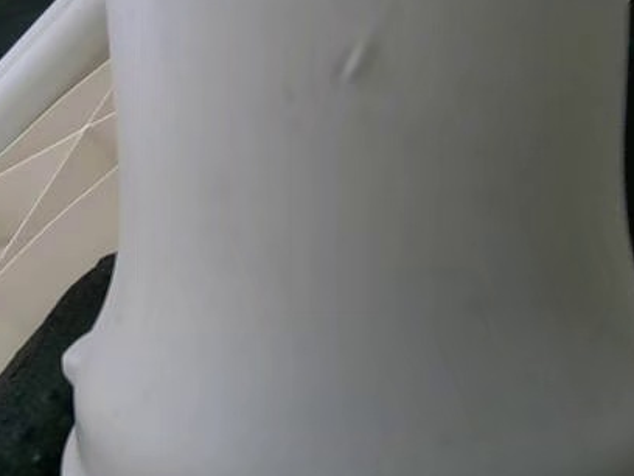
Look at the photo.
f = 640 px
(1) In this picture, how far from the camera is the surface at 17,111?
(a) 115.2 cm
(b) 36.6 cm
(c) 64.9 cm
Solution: (b)
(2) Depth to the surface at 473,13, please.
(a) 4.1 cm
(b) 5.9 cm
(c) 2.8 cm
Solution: (b)
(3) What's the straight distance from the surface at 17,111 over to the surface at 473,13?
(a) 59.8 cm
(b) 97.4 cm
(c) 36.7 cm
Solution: (c)
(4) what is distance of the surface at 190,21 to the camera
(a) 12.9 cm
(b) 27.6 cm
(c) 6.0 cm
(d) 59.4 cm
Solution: (c)
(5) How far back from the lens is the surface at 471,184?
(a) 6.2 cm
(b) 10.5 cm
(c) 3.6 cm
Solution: (a)
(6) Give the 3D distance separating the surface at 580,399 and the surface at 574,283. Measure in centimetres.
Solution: 1.2 cm.
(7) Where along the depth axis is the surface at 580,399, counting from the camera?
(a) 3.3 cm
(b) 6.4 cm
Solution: (b)
